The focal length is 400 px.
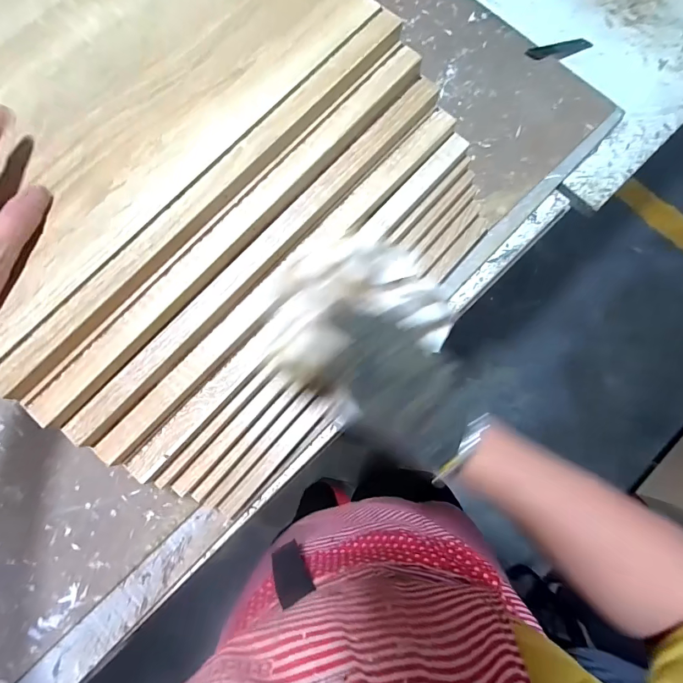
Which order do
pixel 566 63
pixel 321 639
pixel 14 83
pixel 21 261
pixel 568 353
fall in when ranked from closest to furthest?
pixel 321 639, pixel 21 261, pixel 14 83, pixel 566 63, pixel 568 353

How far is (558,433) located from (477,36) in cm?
110.4

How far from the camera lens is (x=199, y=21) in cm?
31.1

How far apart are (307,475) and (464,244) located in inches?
37.42

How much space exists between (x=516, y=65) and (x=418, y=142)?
26.9 cm

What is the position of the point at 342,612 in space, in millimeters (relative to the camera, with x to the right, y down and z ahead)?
(1, 164, 240)

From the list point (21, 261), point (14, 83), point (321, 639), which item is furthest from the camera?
point (14, 83)

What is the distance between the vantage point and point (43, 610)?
0.368m

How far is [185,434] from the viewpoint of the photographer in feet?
1.013

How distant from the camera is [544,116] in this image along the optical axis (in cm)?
47.5

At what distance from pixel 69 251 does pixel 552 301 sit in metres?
1.404

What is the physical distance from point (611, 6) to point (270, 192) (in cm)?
58.3

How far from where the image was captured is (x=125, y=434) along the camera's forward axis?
0.970 ft

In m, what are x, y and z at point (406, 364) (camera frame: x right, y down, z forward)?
(0.045, 0.016, 0.274)

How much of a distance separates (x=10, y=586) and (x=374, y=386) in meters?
0.400

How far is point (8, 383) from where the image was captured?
0.253 m

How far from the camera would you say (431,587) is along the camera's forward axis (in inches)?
9.84

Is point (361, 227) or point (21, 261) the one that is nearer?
point (21, 261)

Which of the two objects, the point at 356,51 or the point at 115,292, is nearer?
the point at 115,292

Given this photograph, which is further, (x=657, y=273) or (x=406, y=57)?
(x=657, y=273)

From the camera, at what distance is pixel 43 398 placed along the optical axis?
0.884 ft

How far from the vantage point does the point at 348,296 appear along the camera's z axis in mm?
318

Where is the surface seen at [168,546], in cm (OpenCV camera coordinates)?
(-16.7, 19.7, 38.0)
